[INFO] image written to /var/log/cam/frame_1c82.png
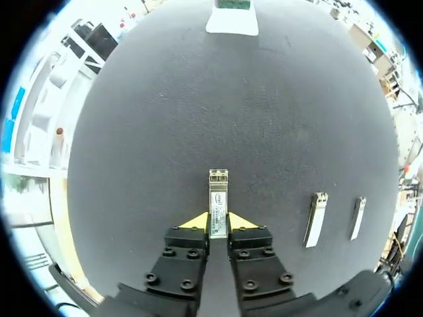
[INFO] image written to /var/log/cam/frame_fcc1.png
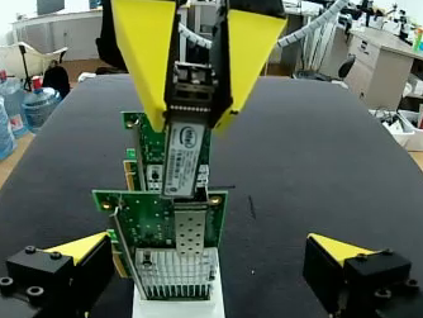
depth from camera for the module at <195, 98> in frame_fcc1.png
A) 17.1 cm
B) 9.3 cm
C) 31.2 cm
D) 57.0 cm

B) 9.3 cm

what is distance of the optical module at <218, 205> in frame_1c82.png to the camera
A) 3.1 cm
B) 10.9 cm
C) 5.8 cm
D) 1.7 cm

B) 10.9 cm

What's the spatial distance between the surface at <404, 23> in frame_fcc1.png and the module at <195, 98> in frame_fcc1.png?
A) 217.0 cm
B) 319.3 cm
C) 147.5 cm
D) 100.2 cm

B) 319.3 cm

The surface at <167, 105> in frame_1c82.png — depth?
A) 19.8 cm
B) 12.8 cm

B) 12.8 cm

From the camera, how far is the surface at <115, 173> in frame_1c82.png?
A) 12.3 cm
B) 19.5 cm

A) 12.3 cm

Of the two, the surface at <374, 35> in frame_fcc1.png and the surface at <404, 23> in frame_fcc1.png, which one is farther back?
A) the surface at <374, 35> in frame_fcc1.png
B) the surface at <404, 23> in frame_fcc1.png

B) the surface at <404, 23> in frame_fcc1.png

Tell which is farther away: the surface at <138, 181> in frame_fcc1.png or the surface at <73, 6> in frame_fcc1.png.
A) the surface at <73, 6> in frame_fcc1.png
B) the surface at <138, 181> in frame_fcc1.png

A) the surface at <73, 6> in frame_fcc1.png

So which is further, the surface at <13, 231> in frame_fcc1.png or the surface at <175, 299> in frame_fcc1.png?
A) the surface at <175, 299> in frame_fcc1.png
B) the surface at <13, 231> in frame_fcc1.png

B) the surface at <13, 231> in frame_fcc1.png

